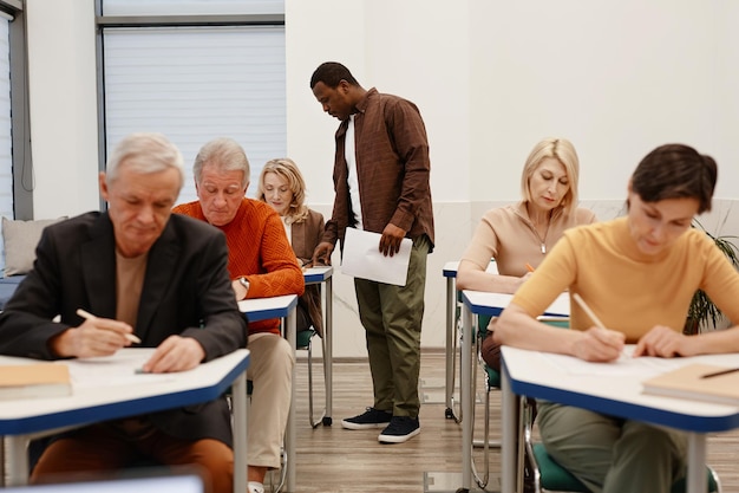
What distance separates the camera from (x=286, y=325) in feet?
10.4

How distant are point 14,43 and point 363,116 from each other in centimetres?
369

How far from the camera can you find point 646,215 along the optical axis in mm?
2041

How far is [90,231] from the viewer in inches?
83.6

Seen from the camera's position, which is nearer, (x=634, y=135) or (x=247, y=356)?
(x=247, y=356)

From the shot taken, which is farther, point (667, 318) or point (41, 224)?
point (41, 224)

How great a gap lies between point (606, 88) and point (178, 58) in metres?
3.35

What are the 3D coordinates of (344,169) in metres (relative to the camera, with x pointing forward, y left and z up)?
(4.27, 0.13, 0.39)

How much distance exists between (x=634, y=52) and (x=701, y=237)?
430 centimetres

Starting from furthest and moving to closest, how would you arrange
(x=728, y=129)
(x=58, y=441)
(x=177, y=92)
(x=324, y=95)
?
1. (x=177, y=92)
2. (x=728, y=129)
3. (x=324, y=95)
4. (x=58, y=441)

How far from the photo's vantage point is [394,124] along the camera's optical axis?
403 centimetres

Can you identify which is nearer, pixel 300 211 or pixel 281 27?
pixel 300 211

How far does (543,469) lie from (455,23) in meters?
4.52

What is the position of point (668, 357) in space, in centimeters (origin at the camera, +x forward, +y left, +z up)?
(202, -72, -27)

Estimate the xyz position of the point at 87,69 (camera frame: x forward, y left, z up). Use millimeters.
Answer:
(6633, 2217, 1394)

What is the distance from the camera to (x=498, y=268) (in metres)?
3.52

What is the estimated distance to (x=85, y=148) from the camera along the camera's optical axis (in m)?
6.62

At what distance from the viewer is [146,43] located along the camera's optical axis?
680cm

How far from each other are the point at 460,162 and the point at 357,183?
6.65ft

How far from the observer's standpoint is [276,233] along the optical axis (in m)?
3.27

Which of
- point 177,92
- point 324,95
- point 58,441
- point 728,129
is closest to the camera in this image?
point 58,441

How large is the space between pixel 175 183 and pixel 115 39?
5.25 meters

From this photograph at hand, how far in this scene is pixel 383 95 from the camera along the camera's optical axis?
412 centimetres
